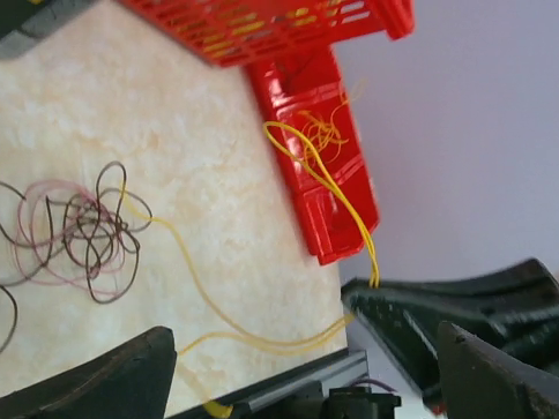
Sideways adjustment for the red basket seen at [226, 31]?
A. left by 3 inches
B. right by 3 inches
A

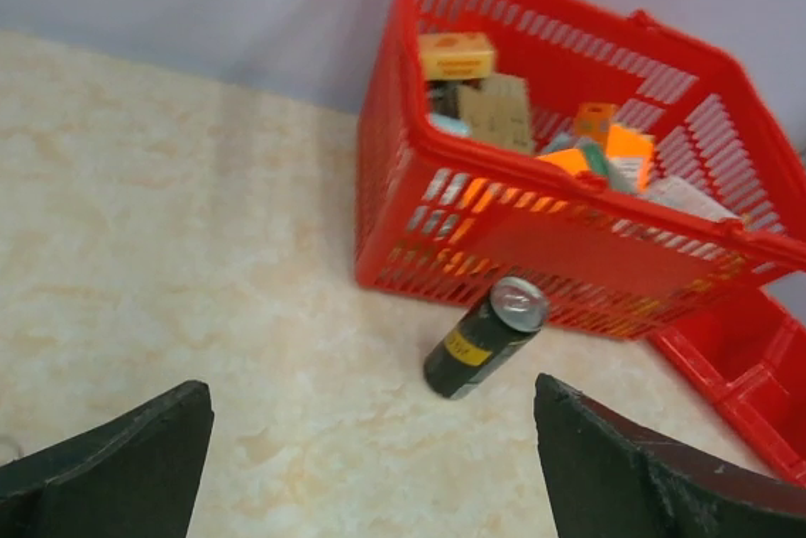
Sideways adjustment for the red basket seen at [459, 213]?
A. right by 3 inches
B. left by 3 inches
A

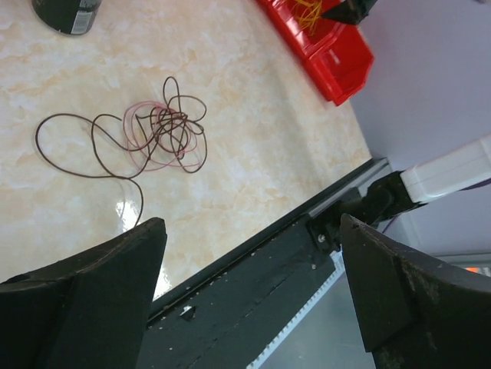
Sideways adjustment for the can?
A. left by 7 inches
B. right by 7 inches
A

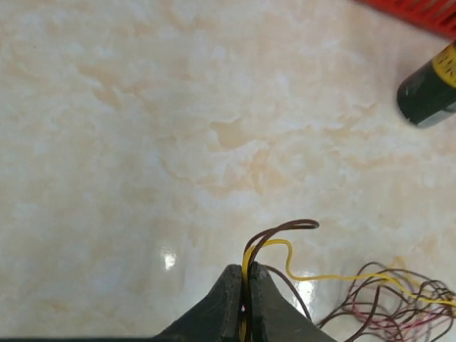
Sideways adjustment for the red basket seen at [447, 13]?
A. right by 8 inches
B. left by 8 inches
A

